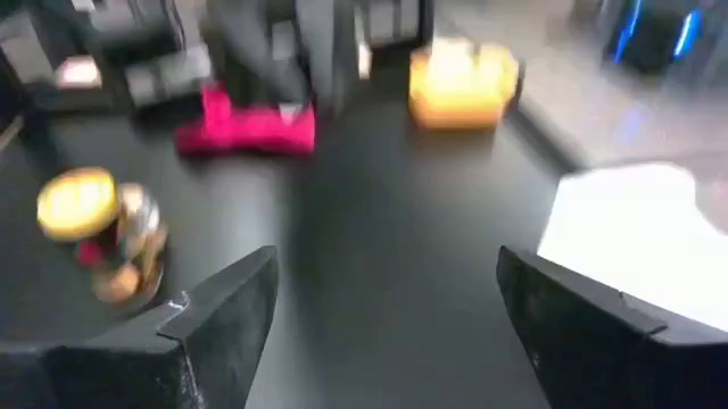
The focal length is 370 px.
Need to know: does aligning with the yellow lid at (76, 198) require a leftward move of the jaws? Yes.
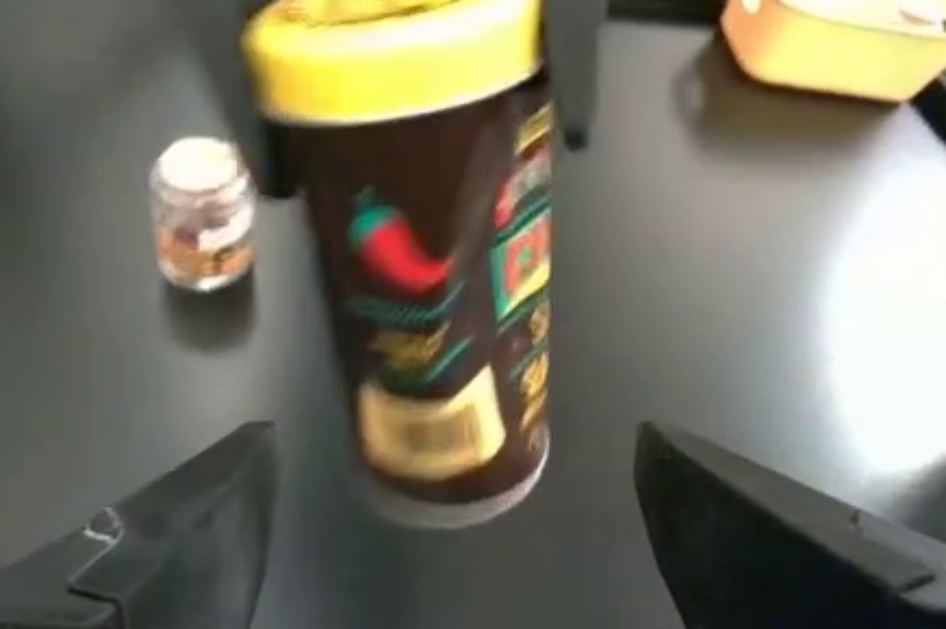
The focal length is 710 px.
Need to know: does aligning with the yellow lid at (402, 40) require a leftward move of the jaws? Yes.
